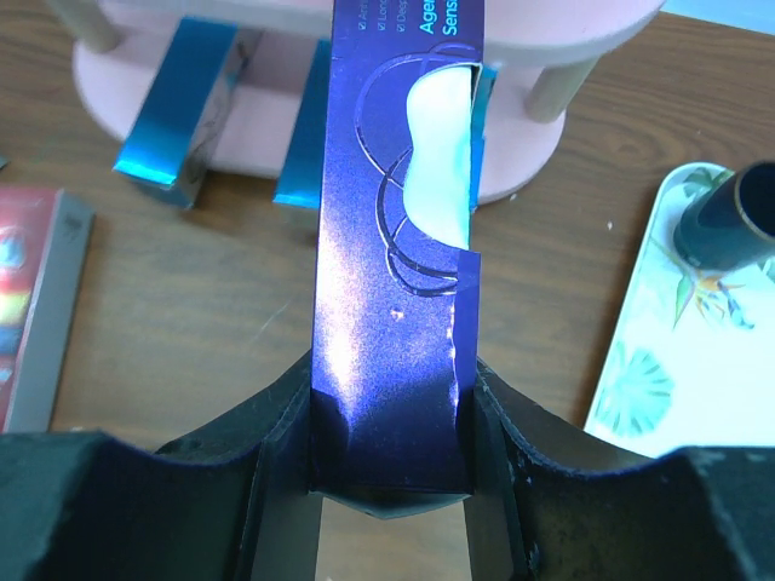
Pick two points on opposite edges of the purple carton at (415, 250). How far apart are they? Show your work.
Real size ≈ 3.8 cm
Edges: (318, 247), (472, 252)
Apparent size = √((472 − 318)² + (252 − 247)²) = 154 px
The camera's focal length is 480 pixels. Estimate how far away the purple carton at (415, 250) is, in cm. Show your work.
Depth = focal length × real size ÷ apparent size = 480 × 3.8 ÷ 154 = 11.8 cm
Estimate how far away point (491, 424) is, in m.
0.086
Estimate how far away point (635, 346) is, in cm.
37.5
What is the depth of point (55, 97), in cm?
39.6
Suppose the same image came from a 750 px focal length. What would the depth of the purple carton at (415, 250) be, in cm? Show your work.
Depth = focal length × real size ÷ apparent size = 750 × 3.8 ÷ 154 = 18.5 cm
